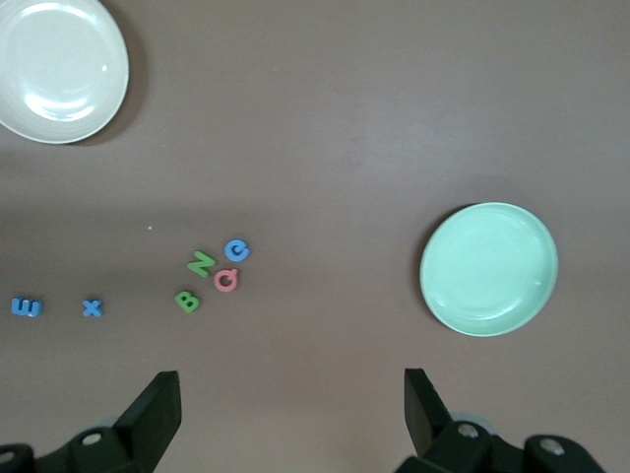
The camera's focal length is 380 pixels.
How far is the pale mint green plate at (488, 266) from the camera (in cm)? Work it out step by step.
True size ≈ 20.0 cm
Edge pixels: (420, 269), (556, 269)
Size in the image = 556 - 420 = 136 px
Depth = focal length · true size / size in the image = 380 · 20.0 / 136 = 55.9 cm
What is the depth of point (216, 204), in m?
0.54
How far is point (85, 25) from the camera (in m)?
0.48
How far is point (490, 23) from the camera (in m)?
0.51
